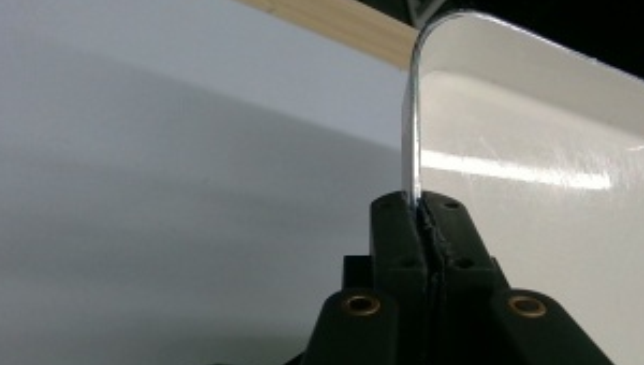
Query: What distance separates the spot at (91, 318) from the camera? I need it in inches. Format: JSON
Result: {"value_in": 7.2}
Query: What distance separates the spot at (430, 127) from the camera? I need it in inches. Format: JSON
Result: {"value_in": 5.4}
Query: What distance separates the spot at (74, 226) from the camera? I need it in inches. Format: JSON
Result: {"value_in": 7.8}
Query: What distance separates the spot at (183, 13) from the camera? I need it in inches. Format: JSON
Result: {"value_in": 11.4}
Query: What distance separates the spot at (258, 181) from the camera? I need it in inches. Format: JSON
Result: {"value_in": 10.0}
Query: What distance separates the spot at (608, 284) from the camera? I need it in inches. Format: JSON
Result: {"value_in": 5.4}
